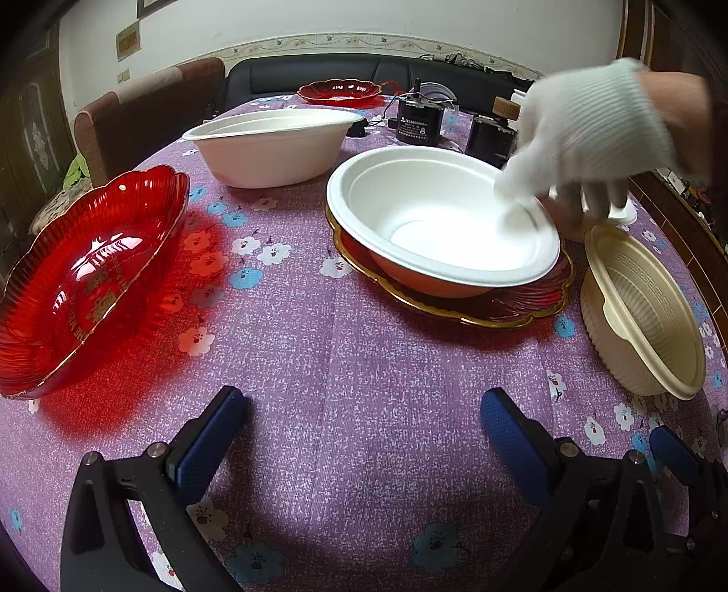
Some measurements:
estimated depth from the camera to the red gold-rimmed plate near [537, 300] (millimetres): 139
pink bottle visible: False
